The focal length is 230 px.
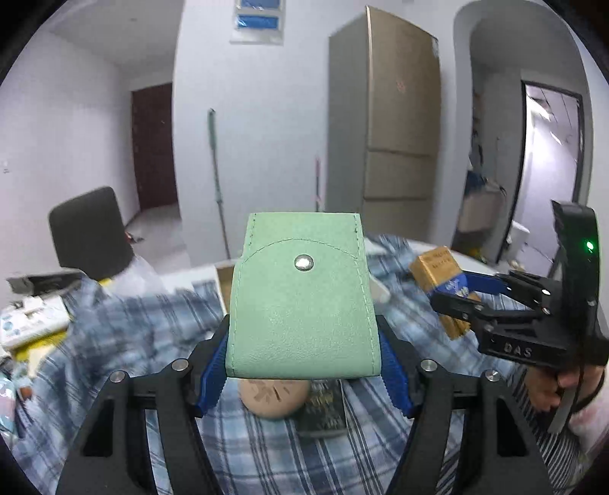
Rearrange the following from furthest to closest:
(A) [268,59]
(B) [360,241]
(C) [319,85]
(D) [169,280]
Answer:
(C) [319,85] > (A) [268,59] > (D) [169,280] > (B) [360,241]

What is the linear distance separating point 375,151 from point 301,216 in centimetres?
104.5

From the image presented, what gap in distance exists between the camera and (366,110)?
3.024 ft

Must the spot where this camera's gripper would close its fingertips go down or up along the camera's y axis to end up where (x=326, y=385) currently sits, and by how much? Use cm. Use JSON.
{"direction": "down", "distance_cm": 10.4}

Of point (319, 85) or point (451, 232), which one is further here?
point (451, 232)

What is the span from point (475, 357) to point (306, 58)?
63.86 inches

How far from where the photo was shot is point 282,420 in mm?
205

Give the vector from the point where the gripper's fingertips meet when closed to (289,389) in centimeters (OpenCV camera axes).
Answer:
(-1.5, 9.9, 7.9)

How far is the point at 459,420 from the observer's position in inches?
7.00

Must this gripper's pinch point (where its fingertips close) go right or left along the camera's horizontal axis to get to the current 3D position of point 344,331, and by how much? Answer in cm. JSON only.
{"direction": "right", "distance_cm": 1.8}

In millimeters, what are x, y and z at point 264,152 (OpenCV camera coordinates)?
(-239, -627, 1288)

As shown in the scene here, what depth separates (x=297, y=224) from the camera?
0.136 metres

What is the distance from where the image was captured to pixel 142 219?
298.4 cm

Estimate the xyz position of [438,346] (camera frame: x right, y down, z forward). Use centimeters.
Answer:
(20.0, 13.3, 28.8)

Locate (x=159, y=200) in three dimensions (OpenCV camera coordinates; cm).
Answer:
(-247.3, -97.0, 335.6)

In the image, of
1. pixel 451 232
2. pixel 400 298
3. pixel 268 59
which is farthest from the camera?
pixel 451 232

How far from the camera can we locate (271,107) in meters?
1.172

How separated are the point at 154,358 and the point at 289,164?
4.395ft

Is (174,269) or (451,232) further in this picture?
(174,269)

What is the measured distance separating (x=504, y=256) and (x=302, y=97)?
2.815m

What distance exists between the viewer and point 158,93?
99.24 inches

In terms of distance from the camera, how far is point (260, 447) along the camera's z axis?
17.3 centimetres

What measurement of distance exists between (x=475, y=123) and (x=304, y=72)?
195.8cm

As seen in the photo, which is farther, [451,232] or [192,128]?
[451,232]

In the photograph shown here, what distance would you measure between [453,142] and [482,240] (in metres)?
1.468

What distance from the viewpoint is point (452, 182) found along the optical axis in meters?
1.366

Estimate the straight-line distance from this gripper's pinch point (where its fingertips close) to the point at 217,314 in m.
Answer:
0.261
